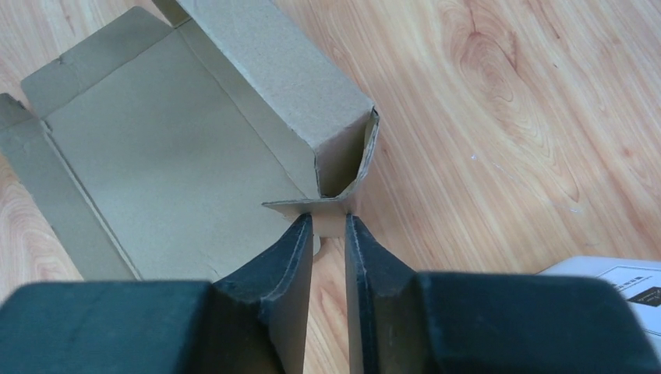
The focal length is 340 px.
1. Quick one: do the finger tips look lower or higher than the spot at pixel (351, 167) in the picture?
lower
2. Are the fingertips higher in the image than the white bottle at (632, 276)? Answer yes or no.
yes
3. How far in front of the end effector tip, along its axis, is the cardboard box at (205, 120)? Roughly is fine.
about 12 centimeters
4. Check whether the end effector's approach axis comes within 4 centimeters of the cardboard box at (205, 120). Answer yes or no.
no
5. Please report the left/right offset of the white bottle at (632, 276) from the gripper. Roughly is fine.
16 centimeters to the right
